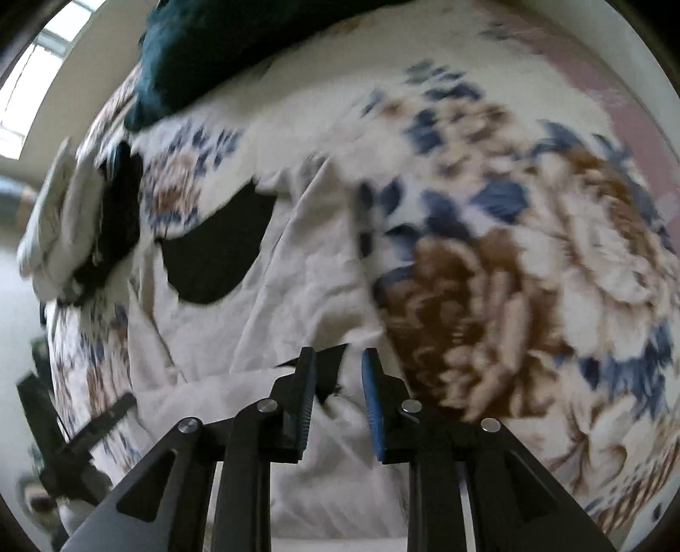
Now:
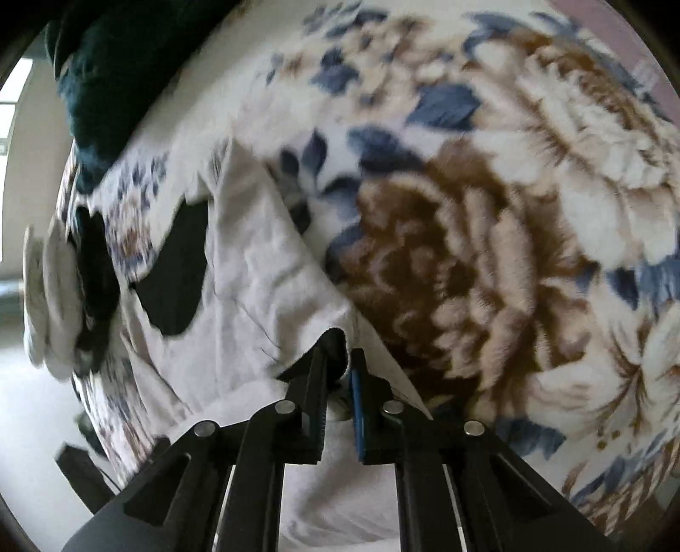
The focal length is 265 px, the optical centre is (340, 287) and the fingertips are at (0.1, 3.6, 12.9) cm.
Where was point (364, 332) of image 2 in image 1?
[384, 353]
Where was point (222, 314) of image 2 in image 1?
[264, 301]
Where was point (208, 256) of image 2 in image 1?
[262, 245]
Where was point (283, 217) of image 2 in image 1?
[354, 241]
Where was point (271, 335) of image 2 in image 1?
[307, 335]
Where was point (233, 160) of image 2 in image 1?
[326, 175]
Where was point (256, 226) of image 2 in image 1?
[327, 239]
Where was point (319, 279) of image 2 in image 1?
[368, 301]
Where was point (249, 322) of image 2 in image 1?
[289, 316]
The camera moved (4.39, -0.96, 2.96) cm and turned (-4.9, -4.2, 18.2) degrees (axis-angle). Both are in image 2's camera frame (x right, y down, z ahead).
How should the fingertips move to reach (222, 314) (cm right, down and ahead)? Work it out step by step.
In image 1: (264, 301)
Lens distortion: too large to triangulate
Depth ≈ 17.6 cm
Right of the camera ≈ -8.5 cm
Down from the camera ≈ 1.9 cm
From the fingertips = (right, down, depth) - fingertips = (-8.5, 1.9, 17.6) - (0.1, 3.6, 12.9) = (-8.6, -1.7, 4.7) cm
Between the fingers? no
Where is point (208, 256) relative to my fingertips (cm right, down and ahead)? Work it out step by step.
In image 1: (262, 245)
Lens distortion: too large to triangulate
Depth ≈ 18.7 cm
Right of the camera ≈ -10.3 cm
Down from the camera ≈ -2.4 cm
From the fingertips = (right, down, depth) - fingertips = (-10.3, -2.4, 18.7) - (0.1, 3.6, 12.9) = (-10.4, -6.0, 5.8) cm
Between the fingers? no
